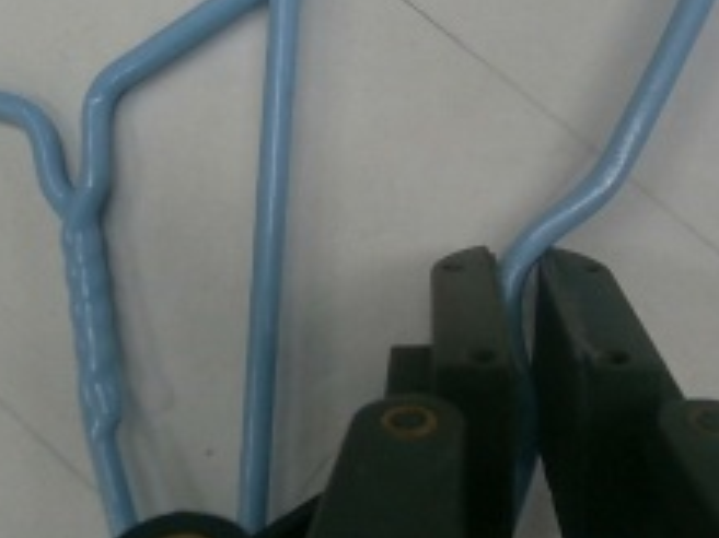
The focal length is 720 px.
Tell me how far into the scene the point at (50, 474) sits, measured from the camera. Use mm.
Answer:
121 millimetres.
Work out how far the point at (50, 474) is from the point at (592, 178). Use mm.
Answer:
98 millimetres.
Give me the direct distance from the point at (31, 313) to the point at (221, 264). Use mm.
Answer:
32 millimetres.
